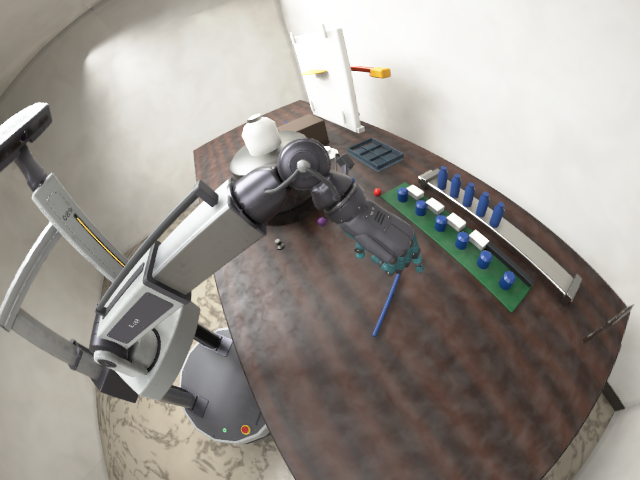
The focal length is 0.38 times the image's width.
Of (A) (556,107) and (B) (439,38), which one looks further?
(B) (439,38)

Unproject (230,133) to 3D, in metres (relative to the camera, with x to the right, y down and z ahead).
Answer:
(-0.687, -0.818, 1.665)

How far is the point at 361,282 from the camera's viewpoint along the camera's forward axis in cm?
61.4

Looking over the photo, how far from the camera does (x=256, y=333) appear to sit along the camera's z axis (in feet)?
1.905

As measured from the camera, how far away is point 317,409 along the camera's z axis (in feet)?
1.409

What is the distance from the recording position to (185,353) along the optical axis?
23.67 inches

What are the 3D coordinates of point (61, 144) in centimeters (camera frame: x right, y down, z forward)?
(-255.1, -94.3, 128.3)

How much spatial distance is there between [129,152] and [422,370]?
2775 mm

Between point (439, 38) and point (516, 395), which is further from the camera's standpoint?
point (439, 38)

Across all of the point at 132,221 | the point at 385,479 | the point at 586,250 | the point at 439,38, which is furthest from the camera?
the point at 132,221

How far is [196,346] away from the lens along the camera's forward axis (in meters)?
1.120

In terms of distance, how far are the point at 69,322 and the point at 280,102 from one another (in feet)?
10.243

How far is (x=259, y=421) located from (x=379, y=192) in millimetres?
1043

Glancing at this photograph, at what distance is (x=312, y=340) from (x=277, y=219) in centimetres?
40.6

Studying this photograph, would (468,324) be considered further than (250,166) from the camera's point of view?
No

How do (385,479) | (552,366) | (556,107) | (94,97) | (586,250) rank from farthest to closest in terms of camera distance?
1. (94,97)
2. (586,250)
3. (556,107)
4. (552,366)
5. (385,479)

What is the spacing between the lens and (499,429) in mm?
292

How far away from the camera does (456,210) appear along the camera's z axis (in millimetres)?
692

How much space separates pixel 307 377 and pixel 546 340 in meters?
0.584

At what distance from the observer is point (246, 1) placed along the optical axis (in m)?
1.435

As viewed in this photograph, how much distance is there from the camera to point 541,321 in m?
0.400

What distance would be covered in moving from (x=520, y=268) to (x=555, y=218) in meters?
0.598

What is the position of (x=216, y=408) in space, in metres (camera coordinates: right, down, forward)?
(-0.484, 0.788, 0.879)
